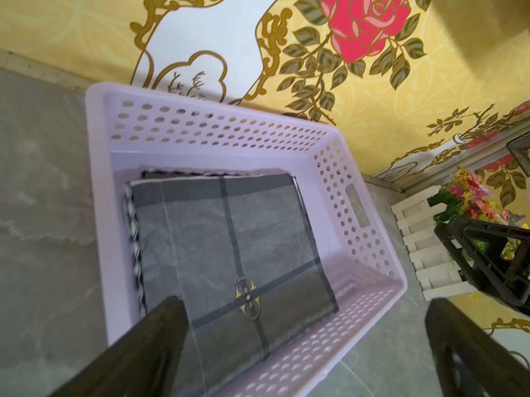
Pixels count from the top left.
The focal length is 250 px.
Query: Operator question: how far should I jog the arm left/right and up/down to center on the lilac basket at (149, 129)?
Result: left by 15.0 cm and up by 0.7 cm
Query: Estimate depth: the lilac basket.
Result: 25.0 cm
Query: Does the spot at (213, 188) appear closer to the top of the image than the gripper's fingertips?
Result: yes
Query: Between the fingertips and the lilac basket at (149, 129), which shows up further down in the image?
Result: the fingertips
